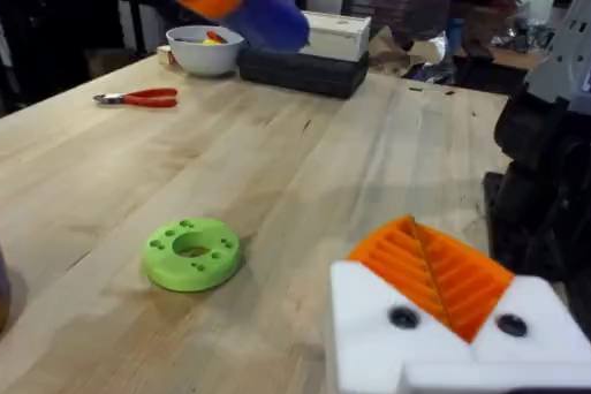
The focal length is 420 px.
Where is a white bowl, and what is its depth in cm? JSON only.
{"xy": [204, 50], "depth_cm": 78.2}
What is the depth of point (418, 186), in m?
0.555
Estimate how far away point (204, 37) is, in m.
0.871
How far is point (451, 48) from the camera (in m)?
1.611
